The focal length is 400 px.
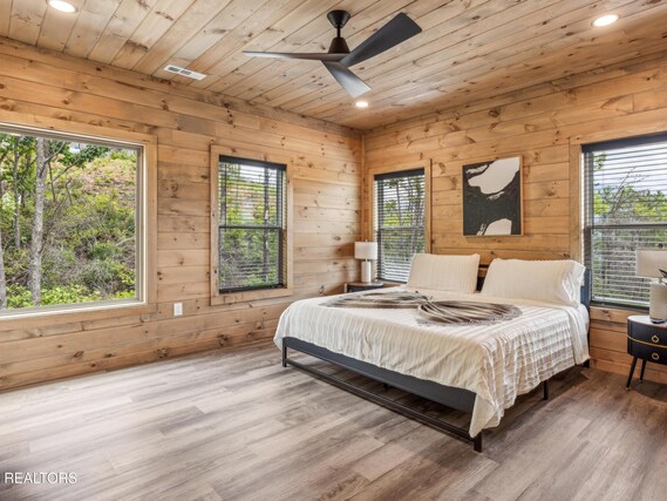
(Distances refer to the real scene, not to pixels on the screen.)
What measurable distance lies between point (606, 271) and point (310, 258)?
3.13 meters

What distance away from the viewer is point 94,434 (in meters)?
2.43

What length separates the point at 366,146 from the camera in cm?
561

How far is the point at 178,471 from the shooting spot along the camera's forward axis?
205cm

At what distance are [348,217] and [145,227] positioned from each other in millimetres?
2583

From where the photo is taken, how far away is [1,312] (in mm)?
3217

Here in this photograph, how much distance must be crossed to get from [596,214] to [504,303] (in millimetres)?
1207

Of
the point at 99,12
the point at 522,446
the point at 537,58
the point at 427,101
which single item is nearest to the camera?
the point at 522,446

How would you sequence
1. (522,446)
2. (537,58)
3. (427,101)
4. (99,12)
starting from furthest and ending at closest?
1. (427,101)
2. (537,58)
3. (99,12)
4. (522,446)

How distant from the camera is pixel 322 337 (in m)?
3.15

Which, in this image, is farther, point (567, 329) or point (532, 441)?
point (567, 329)

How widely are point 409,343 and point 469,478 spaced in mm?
798

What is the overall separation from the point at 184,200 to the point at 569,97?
3778 mm

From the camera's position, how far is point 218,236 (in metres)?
4.27

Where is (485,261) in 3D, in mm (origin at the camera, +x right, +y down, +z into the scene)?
(1657, 114, 4325)

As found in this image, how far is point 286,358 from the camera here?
3646mm

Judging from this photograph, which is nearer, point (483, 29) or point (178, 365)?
point (483, 29)

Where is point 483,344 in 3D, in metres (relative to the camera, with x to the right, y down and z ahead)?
(0.83, 0.52, 2.21)

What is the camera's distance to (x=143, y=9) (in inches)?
107

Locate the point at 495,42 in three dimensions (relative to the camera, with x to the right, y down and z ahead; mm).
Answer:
(1242, -1591, 3050)

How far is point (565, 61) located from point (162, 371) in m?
4.34

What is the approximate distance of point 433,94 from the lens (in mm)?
4207

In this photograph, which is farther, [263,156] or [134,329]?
[263,156]
